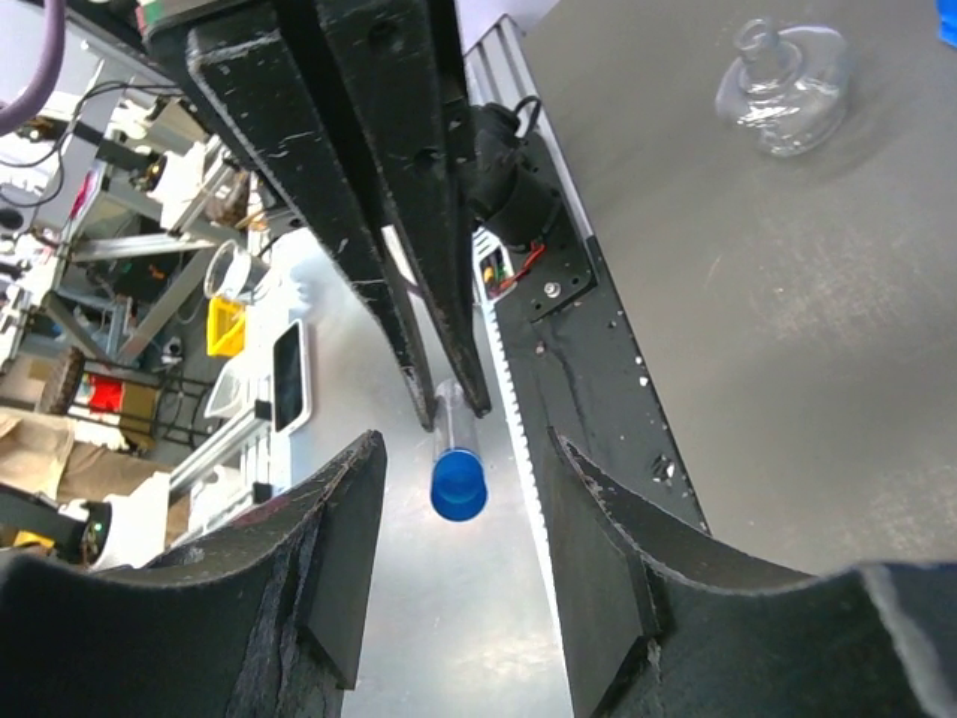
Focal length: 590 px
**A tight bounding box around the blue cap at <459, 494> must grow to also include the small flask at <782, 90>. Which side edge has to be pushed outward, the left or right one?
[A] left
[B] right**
B

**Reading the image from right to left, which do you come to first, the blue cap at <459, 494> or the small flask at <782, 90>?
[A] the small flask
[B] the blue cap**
A

